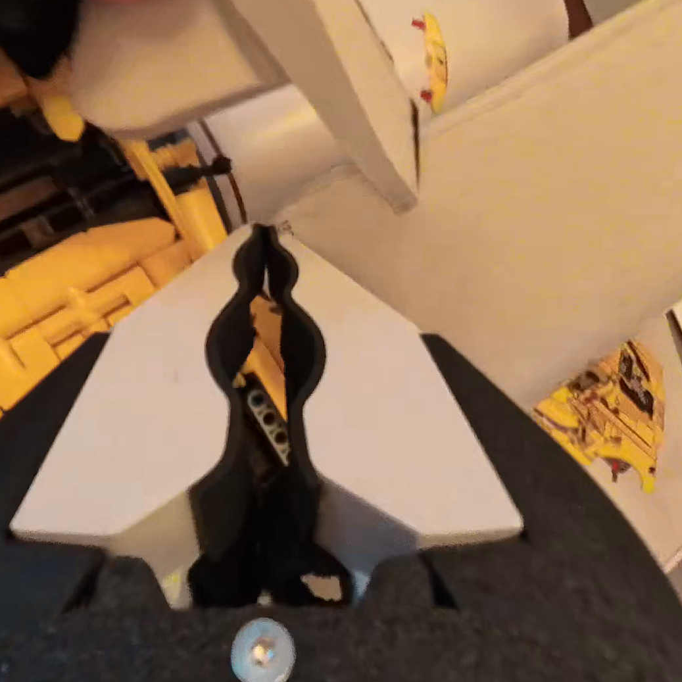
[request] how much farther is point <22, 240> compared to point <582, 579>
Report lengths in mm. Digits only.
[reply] 87
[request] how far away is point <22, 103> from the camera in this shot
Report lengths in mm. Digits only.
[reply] 153
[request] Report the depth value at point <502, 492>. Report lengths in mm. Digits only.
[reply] 74
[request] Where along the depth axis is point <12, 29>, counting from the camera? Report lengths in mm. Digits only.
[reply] 80
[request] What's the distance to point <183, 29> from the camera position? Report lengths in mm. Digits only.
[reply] 91
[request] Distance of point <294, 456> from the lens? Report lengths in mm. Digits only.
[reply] 76
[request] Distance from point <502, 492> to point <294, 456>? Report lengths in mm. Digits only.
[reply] 27
